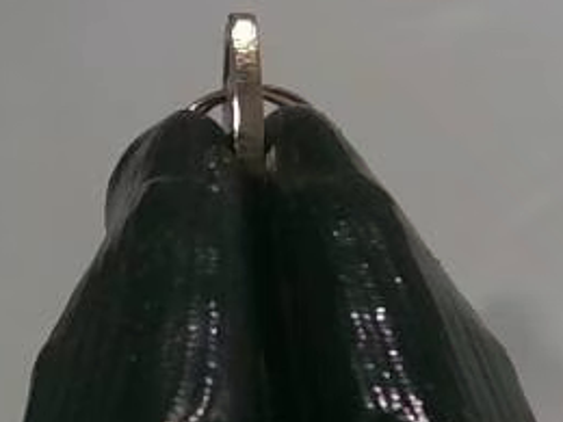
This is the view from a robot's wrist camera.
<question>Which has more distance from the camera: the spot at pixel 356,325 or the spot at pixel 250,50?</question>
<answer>The spot at pixel 250,50.</answer>
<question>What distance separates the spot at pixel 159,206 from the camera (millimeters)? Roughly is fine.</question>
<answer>~71 mm.</answer>
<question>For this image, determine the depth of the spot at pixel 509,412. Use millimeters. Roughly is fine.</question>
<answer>~67 mm.</answer>
